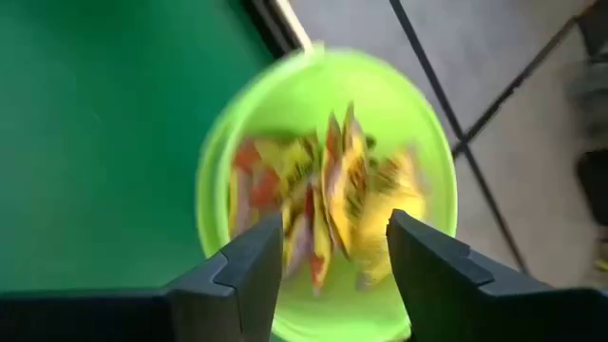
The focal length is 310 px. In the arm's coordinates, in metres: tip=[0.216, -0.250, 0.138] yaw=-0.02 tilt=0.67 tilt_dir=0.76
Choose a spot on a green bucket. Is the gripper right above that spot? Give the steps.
Green bucket: pixel (309, 85)
Going straight down, the gripper lands at: (230, 210)
Offset right in the image ≈ 0.016 m
Offset up in the image ≈ 0.068 m
Image right, in the arm's axes = (cos(yaw), sin(yaw)) = (cos(-0.02), sin(-0.02)) = (1.000, -0.020)
Image up, in the arm's axes = (-sin(yaw), cos(yaw)) = (0.020, 1.000)
Move = offset right × image right + offset up × image up = 0.016 × (1.000, -0.020) + 0.068 × (0.020, 1.000) = (0.017, 0.068) m
New position = tip + move = (0.216, -0.250) + (0.017, 0.068) = (0.233, -0.182) m
Distance to move = √(0.017² + 0.068²) = 0.070 m
Lined up (within 0.02 m)? 0.070 ≥ 0.02, so no
